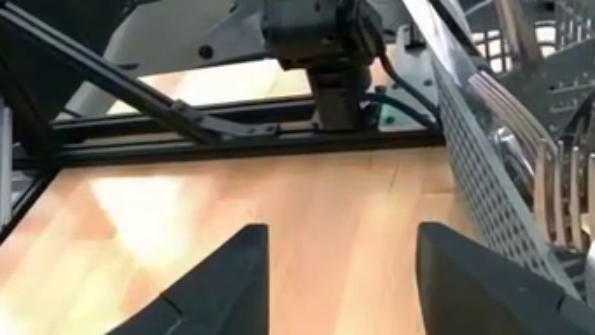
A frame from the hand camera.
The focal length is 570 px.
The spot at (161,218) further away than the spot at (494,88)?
Yes.
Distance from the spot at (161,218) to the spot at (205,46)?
242.6 cm.
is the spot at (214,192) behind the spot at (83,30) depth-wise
No.
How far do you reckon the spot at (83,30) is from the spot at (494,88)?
312.8 cm.
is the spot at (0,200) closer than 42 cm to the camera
No.
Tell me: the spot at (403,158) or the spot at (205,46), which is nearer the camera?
The spot at (403,158).
